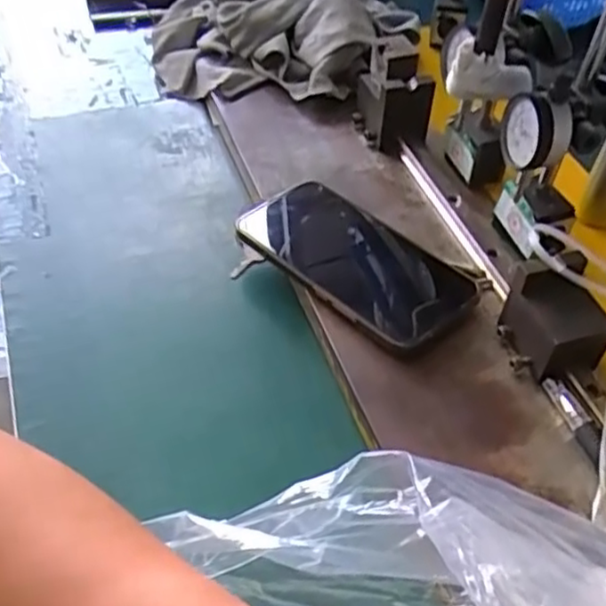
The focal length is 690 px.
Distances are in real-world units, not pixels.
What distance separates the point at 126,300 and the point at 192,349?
63mm

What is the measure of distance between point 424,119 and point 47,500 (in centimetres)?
39.8

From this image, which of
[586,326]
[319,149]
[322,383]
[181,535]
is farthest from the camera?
[319,149]

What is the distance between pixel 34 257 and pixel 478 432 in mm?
332

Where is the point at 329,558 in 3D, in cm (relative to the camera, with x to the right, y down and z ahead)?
(1.2, 12.1, 31.0)

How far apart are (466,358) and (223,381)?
5.97 inches

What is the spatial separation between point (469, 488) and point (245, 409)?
0.589 feet

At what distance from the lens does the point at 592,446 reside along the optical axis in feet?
1.169

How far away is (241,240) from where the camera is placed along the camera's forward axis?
504 mm

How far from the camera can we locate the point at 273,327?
46.5 centimetres

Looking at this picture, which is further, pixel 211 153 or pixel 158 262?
pixel 211 153

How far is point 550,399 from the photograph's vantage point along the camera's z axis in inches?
15.39

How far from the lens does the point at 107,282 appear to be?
48.8cm

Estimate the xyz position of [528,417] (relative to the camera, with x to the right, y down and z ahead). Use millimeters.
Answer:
(127, 66, 383)

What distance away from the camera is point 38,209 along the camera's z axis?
0.542 metres

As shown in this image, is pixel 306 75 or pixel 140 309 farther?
pixel 306 75

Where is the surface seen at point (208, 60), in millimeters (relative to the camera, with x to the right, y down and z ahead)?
(-84, -208, 655)

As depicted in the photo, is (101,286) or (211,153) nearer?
(101,286)

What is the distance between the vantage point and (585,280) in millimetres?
405

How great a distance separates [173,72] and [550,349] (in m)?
0.439

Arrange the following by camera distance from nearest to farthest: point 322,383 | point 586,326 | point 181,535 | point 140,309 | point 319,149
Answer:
point 181,535 → point 586,326 → point 322,383 → point 140,309 → point 319,149

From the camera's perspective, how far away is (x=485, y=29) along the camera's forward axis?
391 millimetres

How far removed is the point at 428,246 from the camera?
483 millimetres
